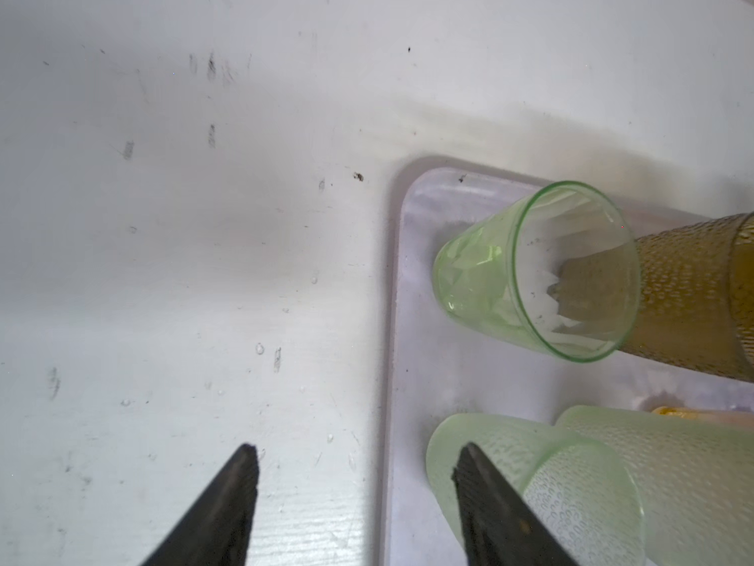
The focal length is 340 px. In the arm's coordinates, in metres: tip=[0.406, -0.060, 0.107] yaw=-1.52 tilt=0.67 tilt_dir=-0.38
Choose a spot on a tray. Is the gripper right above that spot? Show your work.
Tray: pixel (453, 371)
Spot straight below the gripper: (298, 392)
Error right in the picture ≈ 0.095 m
Error up in the picture ≈ 0.005 m
Picture right, in the arm's axes = (cos(yaw), sin(yaw)) = (cos(-1.52), sin(-1.52)) = (0.051, -0.999)
Picture up, in the arm's axes = (-sin(yaw), cos(yaw)) = (0.999, 0.051)
Move = error right × picture right + error up × picture up = 0.095 × (0.051, -0.999) + 0.005 × (0.999, 0.051) = (0.010, -0.095) m
Goal = tip + move = (0.406, -0.060) + (0.010, -0.095) = (0.416, -0.155) m
Length of the move = √(0.010² + (-0.095)²) = 0.096 m
Lined up (within 0.02 m)? 0.096 ≥ 0.02, so no
